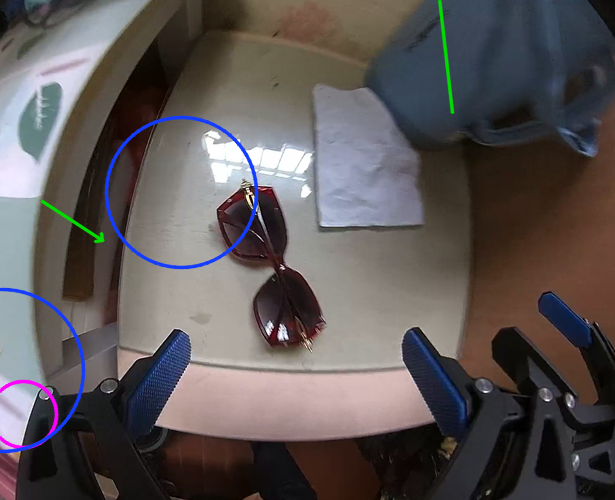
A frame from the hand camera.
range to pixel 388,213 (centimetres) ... 26.6
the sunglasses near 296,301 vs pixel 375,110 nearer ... sunglasses near 296,301
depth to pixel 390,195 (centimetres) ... 26.7
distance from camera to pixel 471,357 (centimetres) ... 26.5
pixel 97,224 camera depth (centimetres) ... 22.0
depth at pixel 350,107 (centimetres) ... 26.2
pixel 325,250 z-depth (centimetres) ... 24.8
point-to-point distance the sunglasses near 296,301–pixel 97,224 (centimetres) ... 23.7
